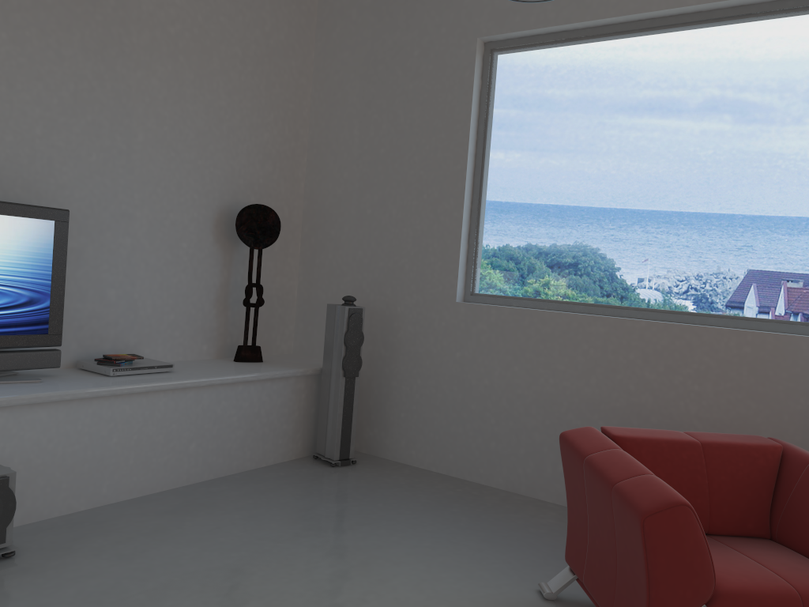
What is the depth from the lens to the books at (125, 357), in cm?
418.0
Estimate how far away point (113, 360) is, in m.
4.133
